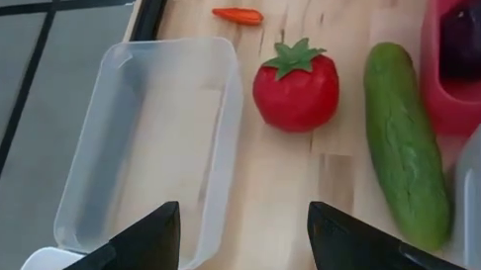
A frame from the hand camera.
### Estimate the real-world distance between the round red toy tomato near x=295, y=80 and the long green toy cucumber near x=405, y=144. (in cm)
8.7cm

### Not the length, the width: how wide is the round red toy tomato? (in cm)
6.3cm

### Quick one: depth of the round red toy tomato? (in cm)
23.3cm

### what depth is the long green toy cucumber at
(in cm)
21.7cm

